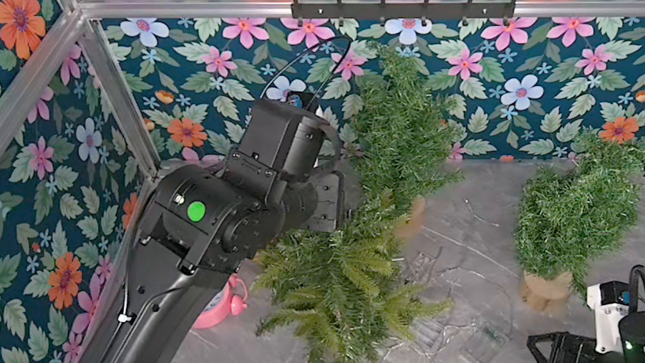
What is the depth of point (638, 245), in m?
1.087
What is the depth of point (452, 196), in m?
1.162
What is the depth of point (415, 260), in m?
1.048
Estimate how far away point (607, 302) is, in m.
0.676
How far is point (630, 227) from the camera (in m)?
0.844
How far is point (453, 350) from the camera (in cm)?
94.0
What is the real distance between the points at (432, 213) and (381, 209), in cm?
45.1
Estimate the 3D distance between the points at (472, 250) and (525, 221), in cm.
26.4
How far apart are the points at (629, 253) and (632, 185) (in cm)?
39.9
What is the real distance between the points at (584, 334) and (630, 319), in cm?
39.1
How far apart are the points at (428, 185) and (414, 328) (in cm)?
26.1
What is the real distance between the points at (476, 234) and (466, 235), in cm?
2.3
